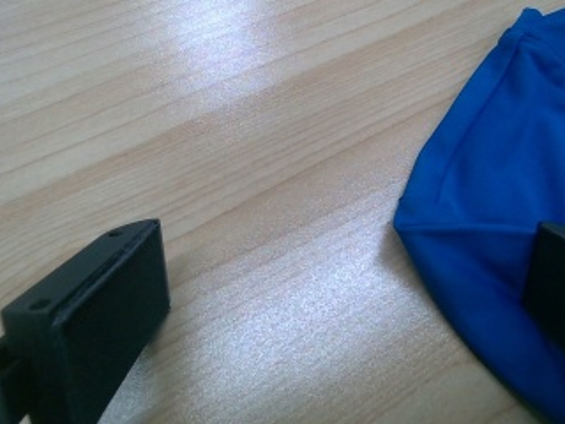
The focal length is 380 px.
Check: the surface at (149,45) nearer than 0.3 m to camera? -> yep
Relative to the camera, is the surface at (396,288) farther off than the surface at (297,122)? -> nope
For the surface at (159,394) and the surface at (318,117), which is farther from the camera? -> surface at (318,117)
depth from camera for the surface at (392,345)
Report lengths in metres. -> 0.091
